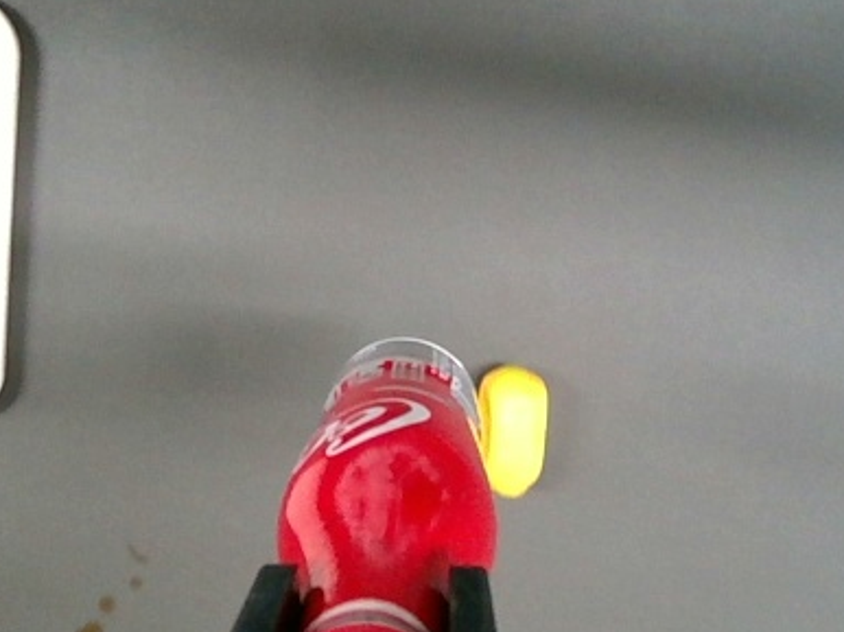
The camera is twenty-one inches above the work surface.
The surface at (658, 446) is zero inches above the work surface.
